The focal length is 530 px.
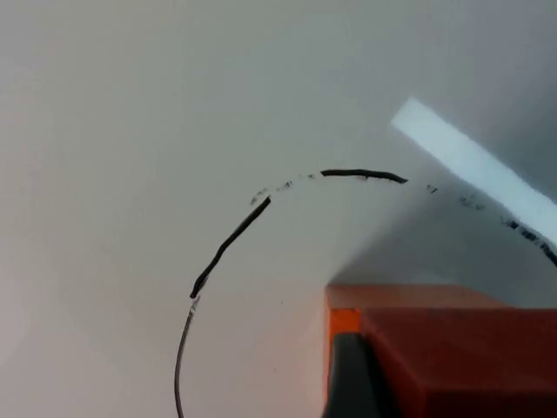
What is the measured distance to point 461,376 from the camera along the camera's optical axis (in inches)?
3.33

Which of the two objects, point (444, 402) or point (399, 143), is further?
point (399, 143)

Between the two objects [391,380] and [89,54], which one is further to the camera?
[89,54]

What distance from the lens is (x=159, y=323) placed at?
0.195 metres

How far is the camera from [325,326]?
18.5cm

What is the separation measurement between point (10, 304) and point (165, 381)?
65 mm

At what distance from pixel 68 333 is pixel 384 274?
0.385 feet

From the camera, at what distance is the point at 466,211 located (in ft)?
0.615

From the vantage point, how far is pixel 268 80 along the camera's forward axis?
192 millimetres

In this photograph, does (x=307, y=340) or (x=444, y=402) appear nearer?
(x=444, y=402)

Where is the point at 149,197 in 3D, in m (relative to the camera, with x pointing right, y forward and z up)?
(-0.048, 0.195, 0.008)

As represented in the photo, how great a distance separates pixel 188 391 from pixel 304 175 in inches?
3.49

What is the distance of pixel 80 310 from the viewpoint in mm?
198

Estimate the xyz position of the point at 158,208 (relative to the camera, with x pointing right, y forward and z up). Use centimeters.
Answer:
(-4.5, 19.5, 0.4)

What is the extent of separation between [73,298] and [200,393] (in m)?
0.058

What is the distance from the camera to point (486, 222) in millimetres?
187

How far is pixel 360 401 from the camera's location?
0.271ft

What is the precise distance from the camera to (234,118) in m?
0.193

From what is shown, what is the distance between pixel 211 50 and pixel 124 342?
111 millimetres

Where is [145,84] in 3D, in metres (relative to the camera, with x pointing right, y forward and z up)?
(-0.049, 0.196, 0.049)

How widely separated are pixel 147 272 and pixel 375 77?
10.8 cm
